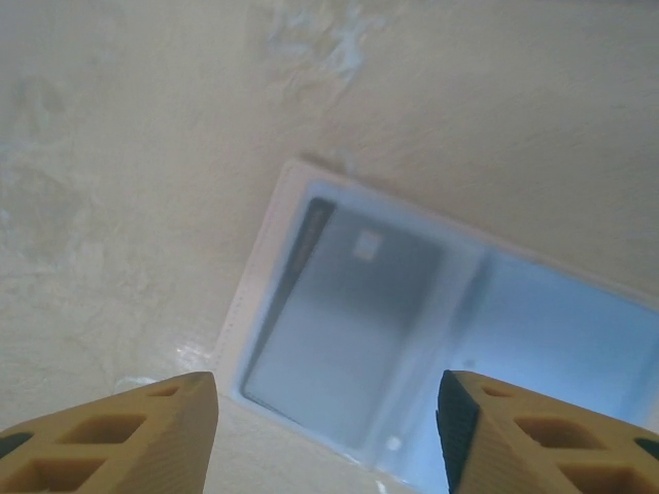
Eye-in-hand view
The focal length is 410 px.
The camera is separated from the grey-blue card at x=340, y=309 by 0.16 m.
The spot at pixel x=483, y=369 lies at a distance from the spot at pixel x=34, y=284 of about 0.21 m.
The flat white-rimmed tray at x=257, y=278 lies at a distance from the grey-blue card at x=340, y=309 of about 0.04 m.
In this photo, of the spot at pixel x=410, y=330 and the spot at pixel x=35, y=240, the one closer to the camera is the spot at pixel x=410, y=330.
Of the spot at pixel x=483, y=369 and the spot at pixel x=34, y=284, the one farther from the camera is the spot at pixel x=34, y=284.
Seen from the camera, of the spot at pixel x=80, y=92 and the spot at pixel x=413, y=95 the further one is the spot at pixel x=80, y=92.
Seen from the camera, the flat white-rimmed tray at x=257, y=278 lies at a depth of 0.17 m.
